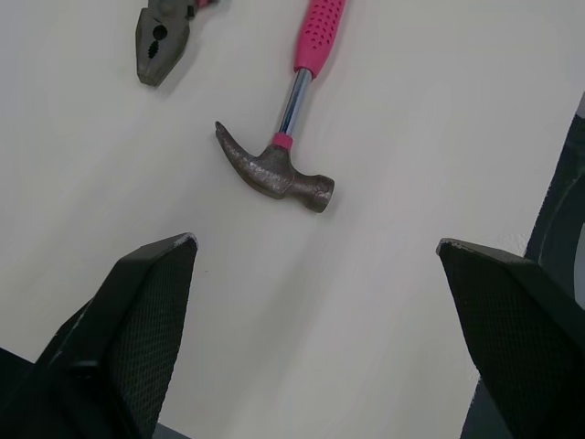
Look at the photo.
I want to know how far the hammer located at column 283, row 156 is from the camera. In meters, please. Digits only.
0.20
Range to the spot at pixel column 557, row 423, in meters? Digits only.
0.06
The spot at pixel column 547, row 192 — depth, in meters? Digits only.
0.24
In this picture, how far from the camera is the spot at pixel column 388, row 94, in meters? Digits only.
0.22
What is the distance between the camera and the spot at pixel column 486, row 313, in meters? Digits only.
0.08
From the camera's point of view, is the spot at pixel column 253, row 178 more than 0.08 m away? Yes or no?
yes
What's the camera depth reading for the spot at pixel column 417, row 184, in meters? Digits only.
0.22
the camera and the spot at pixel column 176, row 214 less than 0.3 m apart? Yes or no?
yes
